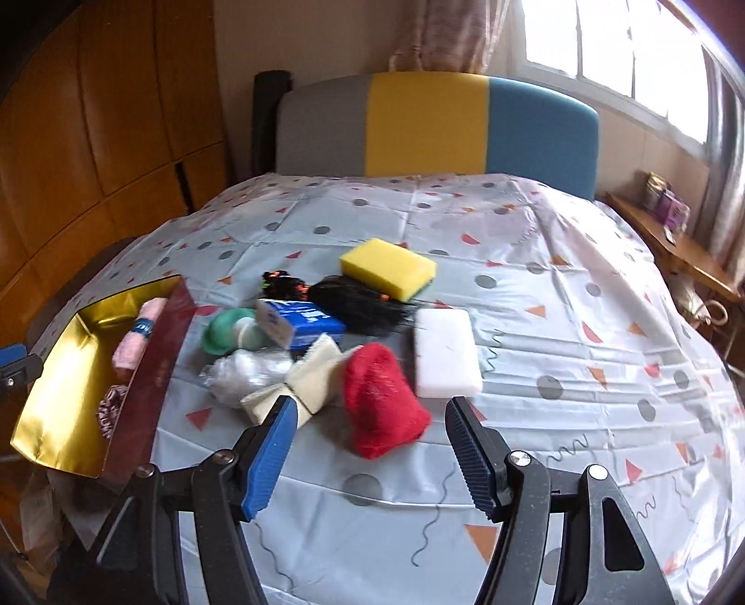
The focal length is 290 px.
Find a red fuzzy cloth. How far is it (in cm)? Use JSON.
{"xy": [386, 414], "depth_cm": 19.5}
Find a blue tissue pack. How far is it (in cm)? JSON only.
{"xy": [293, 324], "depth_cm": 22.4}
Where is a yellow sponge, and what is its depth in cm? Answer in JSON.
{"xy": [391, 270], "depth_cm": 32.9}
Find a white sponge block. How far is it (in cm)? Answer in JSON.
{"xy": [448, 373], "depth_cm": 23.7}
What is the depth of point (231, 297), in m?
0.351
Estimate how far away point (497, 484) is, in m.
0.065
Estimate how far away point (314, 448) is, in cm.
21.0
